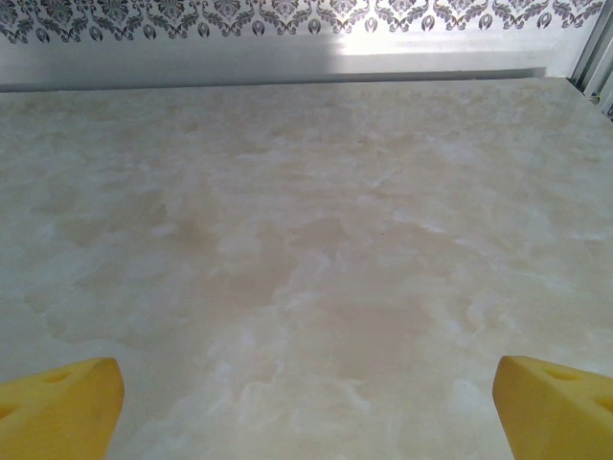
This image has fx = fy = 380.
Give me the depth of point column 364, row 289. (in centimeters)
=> That's 21.1 cm.
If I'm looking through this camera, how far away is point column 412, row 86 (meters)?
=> 0.384 m from the camera.
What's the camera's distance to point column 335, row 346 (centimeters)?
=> Estimated at 18.8 cm.
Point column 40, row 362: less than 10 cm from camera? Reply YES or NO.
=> NO.
